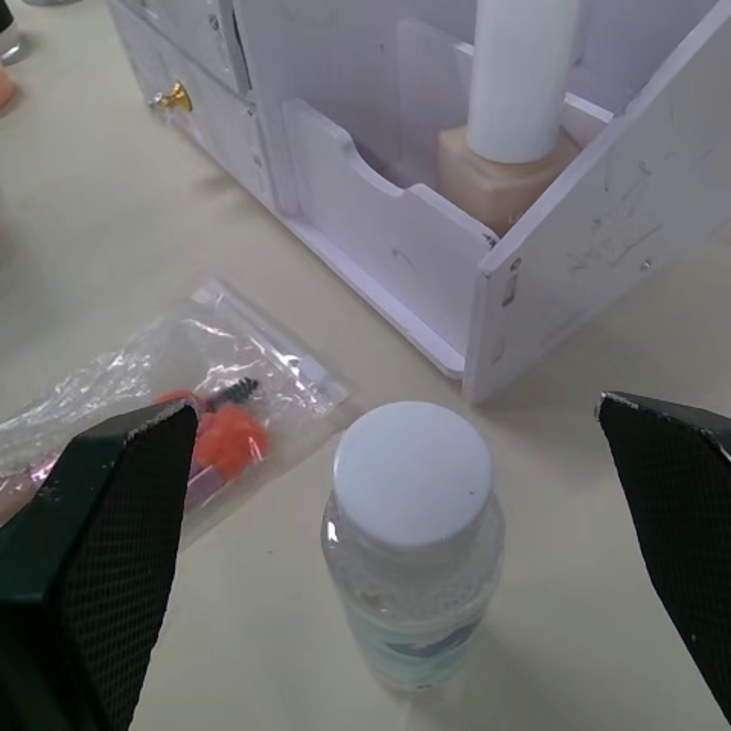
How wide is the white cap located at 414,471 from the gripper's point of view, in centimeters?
2.2 cm

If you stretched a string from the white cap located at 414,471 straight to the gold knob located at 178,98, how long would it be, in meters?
0.249 m

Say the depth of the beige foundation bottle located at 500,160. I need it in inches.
6.2 in

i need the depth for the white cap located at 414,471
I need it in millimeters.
86 mm

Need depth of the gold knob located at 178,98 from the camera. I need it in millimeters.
274 mm

